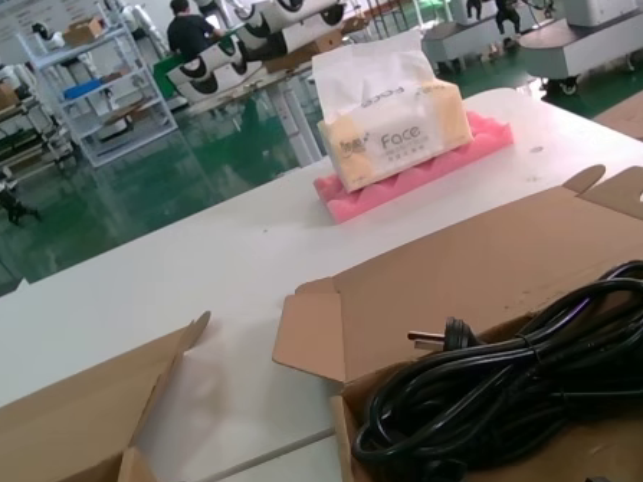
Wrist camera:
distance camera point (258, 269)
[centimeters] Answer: Roughly 64.1 cm from the viewpoint.
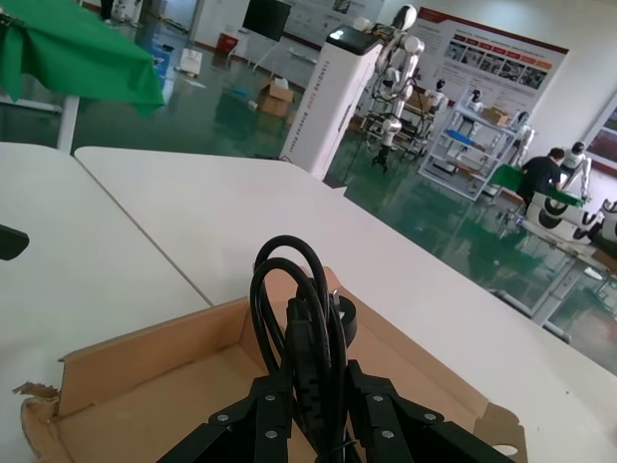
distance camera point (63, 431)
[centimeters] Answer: Roughly 26.0 cm from the viewpoint.
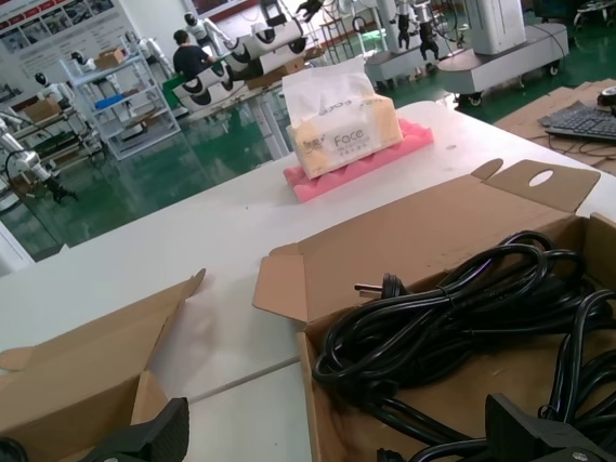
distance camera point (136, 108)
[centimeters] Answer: Roughly 541.8 cm from the viewpoint.
